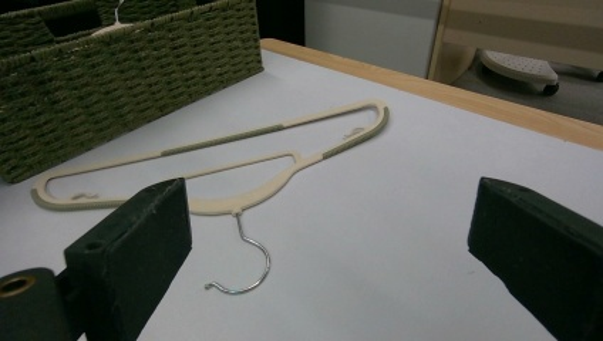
1. Out of point (373,95) and point (101,162), which is closer in?
point (101,162)
2. What's the camera depth reading for point (145,74)? No need to be exact.
approximately 15 inches
3. What's the depth of point (74,232) in this frame? No need to be exact.
approximately 11 inches
4. Which is nearest the camera out of point (73,112) and point (319,88)?
point (73,112)
